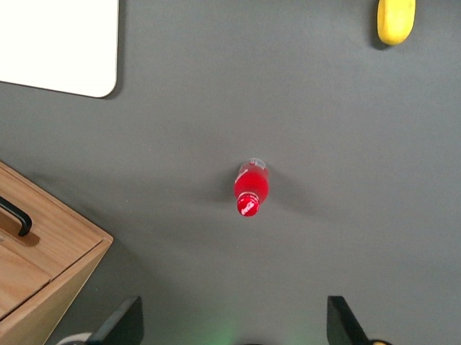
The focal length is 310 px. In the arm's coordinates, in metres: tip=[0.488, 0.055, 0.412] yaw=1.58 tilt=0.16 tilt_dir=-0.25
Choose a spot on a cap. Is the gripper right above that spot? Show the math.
Cap: pixel (248, 203)
Spot straight below the gripper: (254, 166)
Gap right in the image ~ -0.004 m
Gap up in the image ~ -0.024 m
Image right, in the arm's axes = (cos(yaw), sin(yaw)) = (cos(1.58), sin(1.58)) = (-0.009, 1.000)
Image up, in the arm's axes = (-sin(yaw), cos(yaw)) = (-1.000, -0.009)
Move = gap right * image right + gap up * image up = -0.004 * (-0.009, 1.000) + (-0.024) * (-1.000, -0.009) = (0.024, -0.004) m
New position = tip + move = (0.488, 0.055) + (0.024, -0.004) = (0.512, 0.051) m
Distance to move = sqrt(0.024**2 + (-0.004)**2) = 0.024 m
Lined up (within 0.02 m)? 0.024 >= 0.02, so no
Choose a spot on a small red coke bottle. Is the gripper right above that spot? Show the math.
Small red coke bottle: pixel (251, 183)
Spot straight below the gripper: (254, 166)
Gap right in the image ~ -0.002 m
Gap up in the image ~ -0.010 m
Image right, in the arm's axes = (cos(yaw), sin(yaw)) = (cos(1.58), sin(1.58)) = (-0.009, 1.000)
Image up, in the arm's axes = (-sin(yaw), cos(yaw)) = (-1.000, -0.009)
Move = gap right * image right + gap up * image up = -0.002 * (-0.009, 1.000) + (-0.010) * (-1.000, -0.009) = (0.010, -0.002) m
New position = tip + move = (0.488, 0.055) + (0.010, -0.002) = (0.498, 0.053) m
Distance to move = sqrt(0.010**2 + (-0.002)**2) = 0.010 m
Lined up (within 0.02 m)? 0.010 < 0.02, so yes
